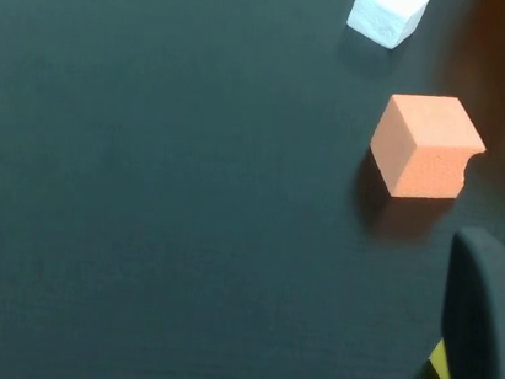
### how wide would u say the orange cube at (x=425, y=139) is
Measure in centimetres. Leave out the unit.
5.6

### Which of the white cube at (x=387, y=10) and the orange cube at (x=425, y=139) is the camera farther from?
white cube

